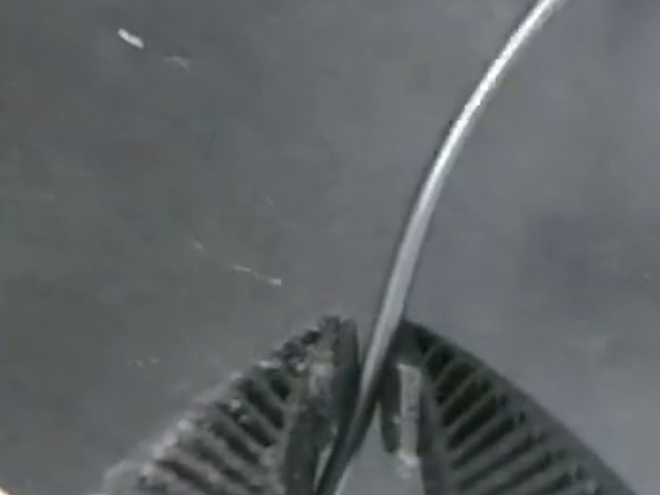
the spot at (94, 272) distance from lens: 17.5 cm
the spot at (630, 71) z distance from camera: 14.3 cm
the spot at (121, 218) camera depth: 16.9 cm
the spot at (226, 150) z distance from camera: 15.9 cm
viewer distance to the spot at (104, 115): 15.8 cm
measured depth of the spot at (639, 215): 15.6 cm
